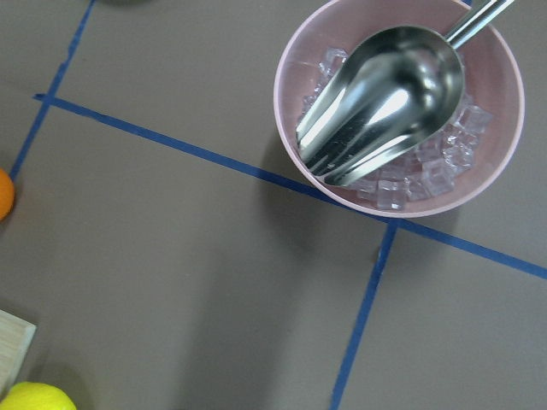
Q: distance between the spot at column 379, row 131 and the spot at column 388, row 332 (centimeters)? Digits only.
Answer: 19.5
Q: distance between the spot at column 317, row 239 and the spot at column 431, row 176 (centimeters)? Digits only.
Answer: 12.5
Q: distance between the spot at column 53, row 370 and the spot at column 322, row 303 (centimeters)? Digits only.
Answer: 28.3
Guess how far the spot at column 322, row 303 is from the lens. (in centimeters) Digits only.
Answer: 39.5
How far is the spot at column 388, row 332 from me, looking through this camera (centimeters)? Digits only.
Answer: 38.6
